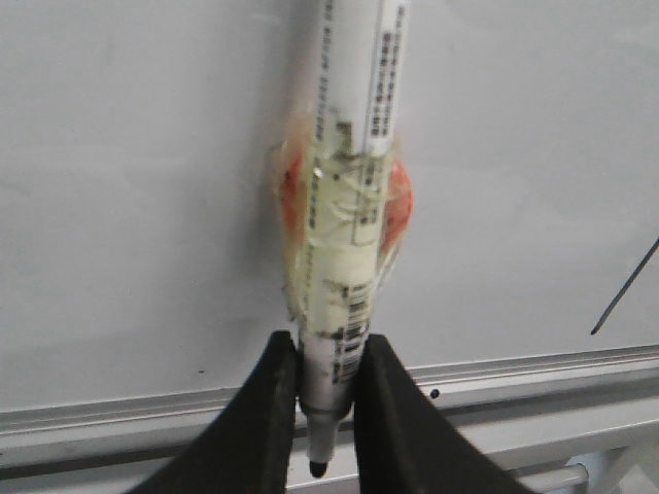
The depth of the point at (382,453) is 0.08 metres.
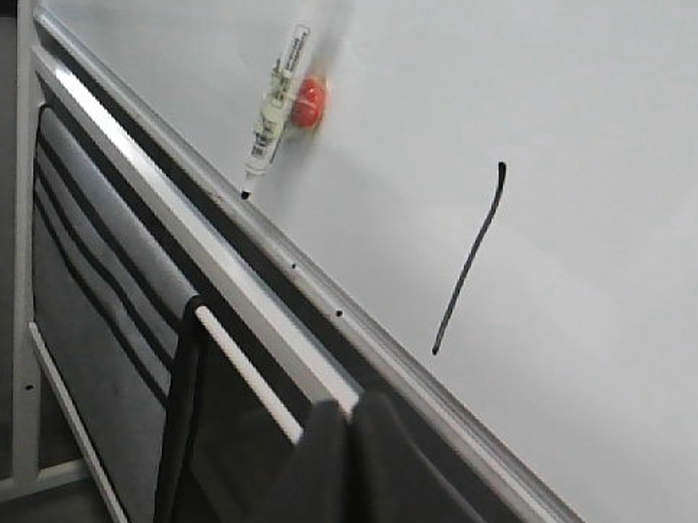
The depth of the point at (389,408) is 0.11 metres.
